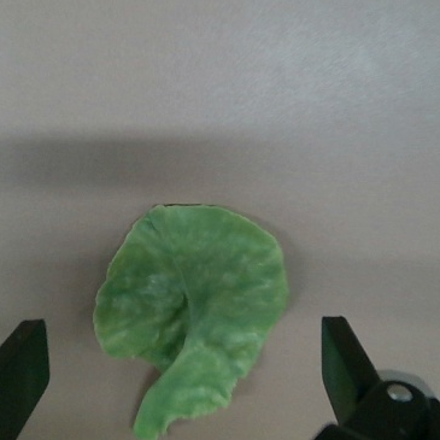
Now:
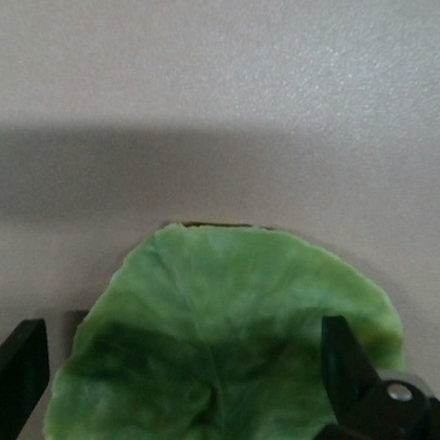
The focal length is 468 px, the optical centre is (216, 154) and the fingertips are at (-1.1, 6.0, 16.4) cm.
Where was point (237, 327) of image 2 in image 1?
[196, 260]
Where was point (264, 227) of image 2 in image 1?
[208, 205]
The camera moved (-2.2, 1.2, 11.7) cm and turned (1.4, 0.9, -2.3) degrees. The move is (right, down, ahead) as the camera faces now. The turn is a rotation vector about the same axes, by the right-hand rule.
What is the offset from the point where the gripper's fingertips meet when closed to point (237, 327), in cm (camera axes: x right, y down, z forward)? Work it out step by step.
In image 1: (196, 260)
Lens distortion: small
Corrected for the turn = (196, 260) rotated by (-1.4, -0.9, 2.3) degrees = (184, 271)
Parallax in y = 271 - 327 = -56 px
Pixels from centre = 271 - 154 = 117 px
Depth = (focal length × move down - pixels from centre × move ahead) / parallax = (468 × 1.2 - 117 × 11.7) / (-56) = (561.6 - 1368.9) / (-56) = -807.3 / (-56) = 14.4 cm
Right of the camera = (x - centre x) × depth / focal length = (237 - 216) × 14.4 / 468 = 0.6 cm
Down from the camera = (y - centre y) × depth / focal length = (327 - 154) × 14.4 / 468 = 5.3 cm
Offset = (right, down, depth) - fingertips = (0.6, 5.3, 14.4) - (-1.1, 6.0, 16.4) = (1.7, -0.7, -2.0) cm
Is that point where the fingertips would close? yes
